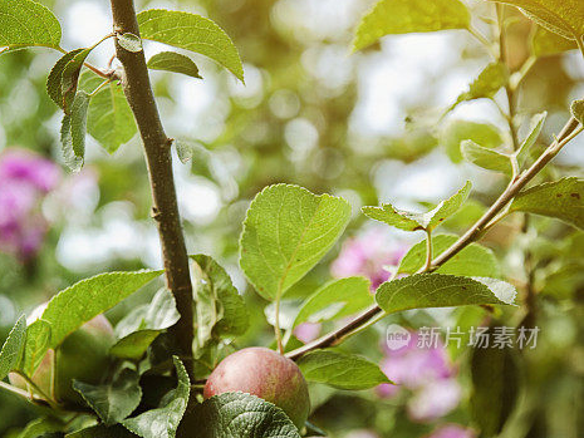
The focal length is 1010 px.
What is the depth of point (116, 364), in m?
0.507
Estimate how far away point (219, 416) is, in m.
0.447
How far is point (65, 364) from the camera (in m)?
0.499
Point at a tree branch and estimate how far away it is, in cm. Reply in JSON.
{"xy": [457, 245], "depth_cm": 48.6}
